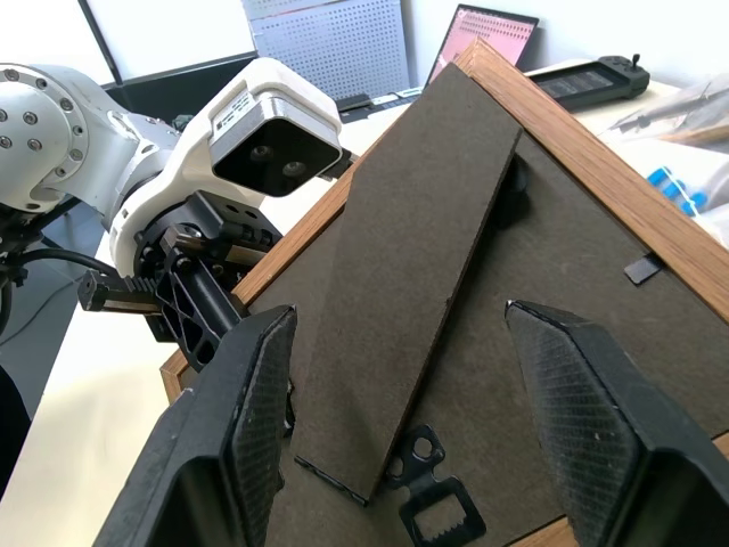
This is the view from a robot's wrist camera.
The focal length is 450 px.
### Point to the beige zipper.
can't see any beige zipper

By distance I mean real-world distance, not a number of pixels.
### Compute the norm of the vector from point (221, 145) to point (693, 422).
165 millimeters

### Find the distance between point (662, 323) and the camera.
98 millimeters

### Which is closer to the camera if you compare point (236, 313) and the fold-out stand @ (423, 251)?
the fold-out stand @ (423, 251)

